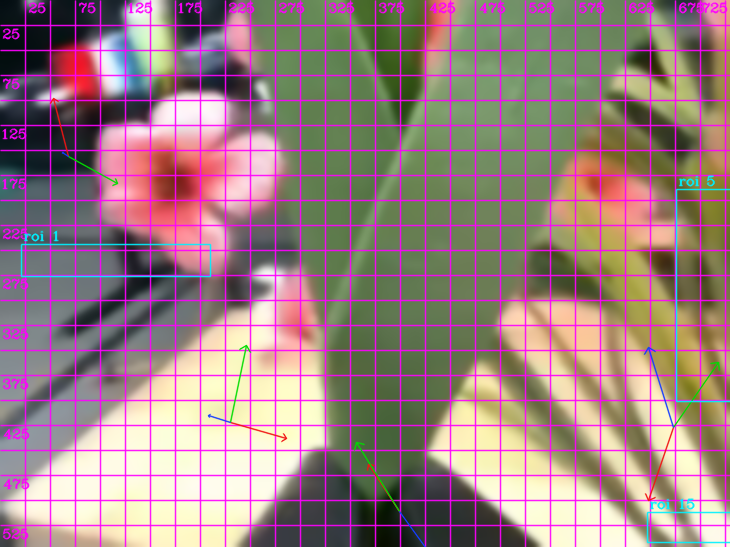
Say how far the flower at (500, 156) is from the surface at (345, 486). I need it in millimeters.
~36 millimetres

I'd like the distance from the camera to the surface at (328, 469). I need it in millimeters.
~97 millimetres

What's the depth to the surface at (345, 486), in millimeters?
~93 millimetres

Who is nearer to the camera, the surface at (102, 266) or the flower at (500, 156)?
the flower at (500, 156)

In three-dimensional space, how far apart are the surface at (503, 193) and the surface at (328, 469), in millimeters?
~34 millimetres

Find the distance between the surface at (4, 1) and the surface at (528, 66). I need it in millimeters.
~4243 millimetres

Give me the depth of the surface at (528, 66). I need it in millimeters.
~88 millimetres

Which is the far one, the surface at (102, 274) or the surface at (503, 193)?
the surface at (102, 274)

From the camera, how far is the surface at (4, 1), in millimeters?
~3861 millimetres

